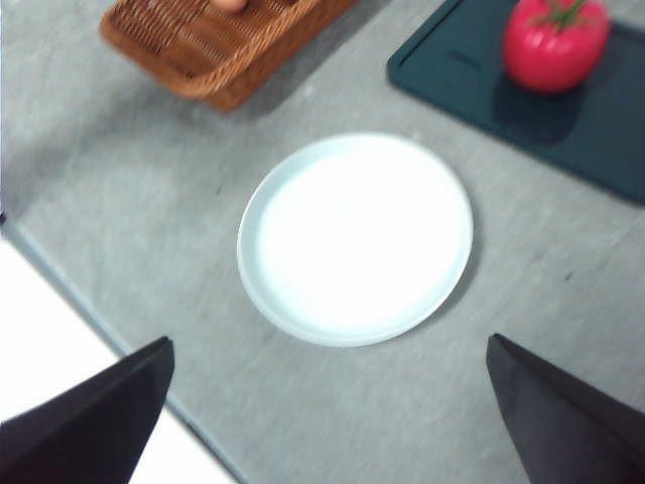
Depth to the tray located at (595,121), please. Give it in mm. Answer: I'd say 373 millimeters.
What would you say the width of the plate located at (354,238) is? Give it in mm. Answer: It measures about 188 millimeters.
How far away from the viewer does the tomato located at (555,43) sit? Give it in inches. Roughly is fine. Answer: The depth is 14 inches.
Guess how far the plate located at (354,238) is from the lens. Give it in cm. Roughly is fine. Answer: The depth is 37 centimeters.
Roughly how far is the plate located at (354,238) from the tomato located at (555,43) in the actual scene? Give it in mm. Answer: Looks like 211 millimeters.
